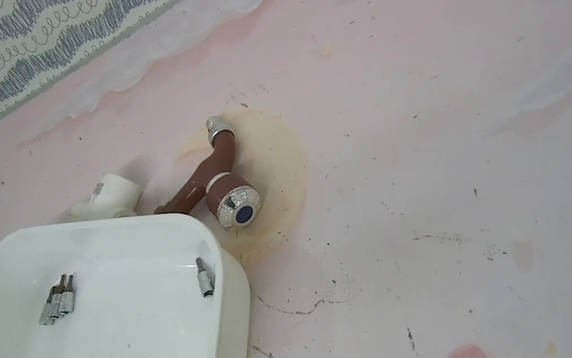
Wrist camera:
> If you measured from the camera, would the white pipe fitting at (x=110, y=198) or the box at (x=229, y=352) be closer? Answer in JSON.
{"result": "box"}
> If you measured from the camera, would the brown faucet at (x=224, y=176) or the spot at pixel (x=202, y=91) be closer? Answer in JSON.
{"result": "brown faucet at (x=224, y=176)"}
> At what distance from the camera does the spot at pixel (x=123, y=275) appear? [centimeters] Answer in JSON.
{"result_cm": 34.7}
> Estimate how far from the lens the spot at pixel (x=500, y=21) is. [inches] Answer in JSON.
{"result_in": 12.0}
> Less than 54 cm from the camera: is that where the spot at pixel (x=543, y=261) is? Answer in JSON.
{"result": true}
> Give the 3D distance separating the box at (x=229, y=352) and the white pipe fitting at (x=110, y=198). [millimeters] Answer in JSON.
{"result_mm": 185}
